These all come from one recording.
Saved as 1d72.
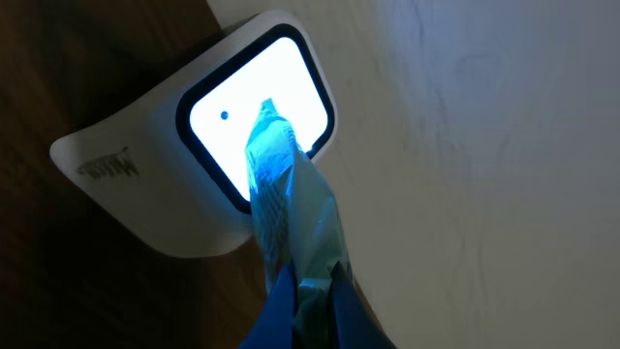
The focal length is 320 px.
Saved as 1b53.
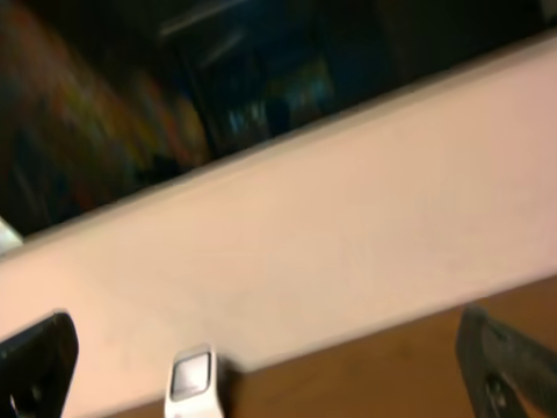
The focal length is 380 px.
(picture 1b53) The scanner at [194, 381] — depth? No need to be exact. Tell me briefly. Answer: The camera is separated from the scanner at [194, 381] by 604mm.
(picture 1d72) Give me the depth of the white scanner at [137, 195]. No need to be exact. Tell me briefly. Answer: The estimated depth of the white scanner at [137, 195] from the camera is 143mm.
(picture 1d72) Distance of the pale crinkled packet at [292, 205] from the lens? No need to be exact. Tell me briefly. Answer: The range from the camera to the pale crinkled packet at [292, 205] is 95mm.
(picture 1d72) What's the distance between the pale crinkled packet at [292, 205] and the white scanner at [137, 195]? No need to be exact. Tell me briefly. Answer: distance from the pale crinkled packet at [292, 205] to the white scanner at [137, 195] is roughly 88mm
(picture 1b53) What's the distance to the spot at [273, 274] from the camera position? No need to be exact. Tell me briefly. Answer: The spot at [273, 274] lies at roughly 673mm from the camera.
